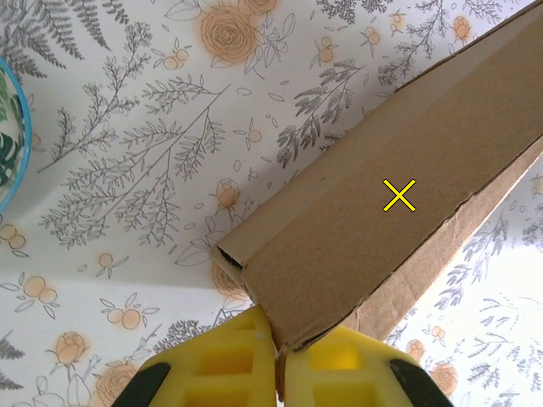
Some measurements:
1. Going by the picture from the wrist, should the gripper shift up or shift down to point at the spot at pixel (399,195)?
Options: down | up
up
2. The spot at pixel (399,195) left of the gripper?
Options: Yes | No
No
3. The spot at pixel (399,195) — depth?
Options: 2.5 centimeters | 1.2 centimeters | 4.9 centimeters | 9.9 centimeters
9.9 centimeters
